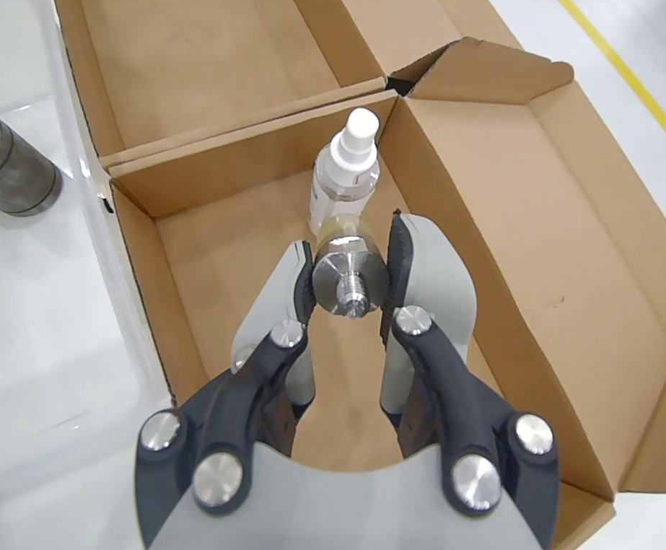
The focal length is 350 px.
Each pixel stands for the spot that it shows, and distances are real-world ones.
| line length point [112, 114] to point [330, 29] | 8 in |
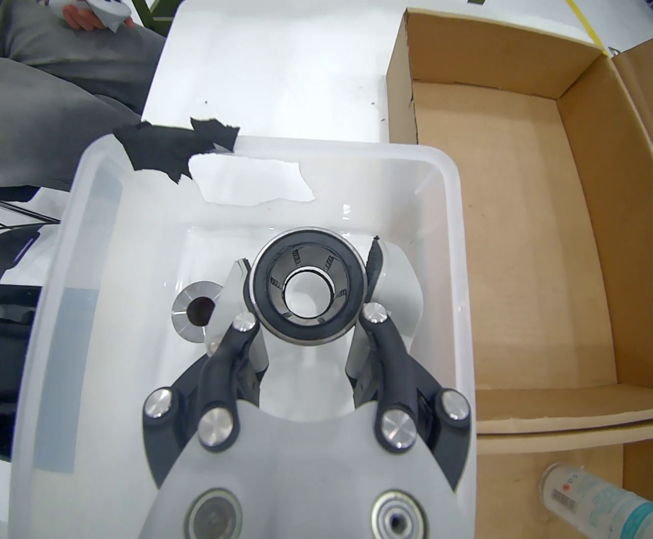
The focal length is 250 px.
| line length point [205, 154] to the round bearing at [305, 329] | 4 in |
